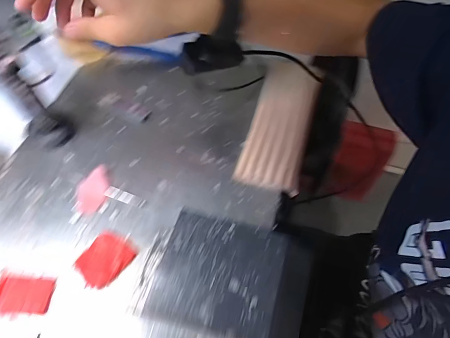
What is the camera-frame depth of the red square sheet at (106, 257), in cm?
32.6
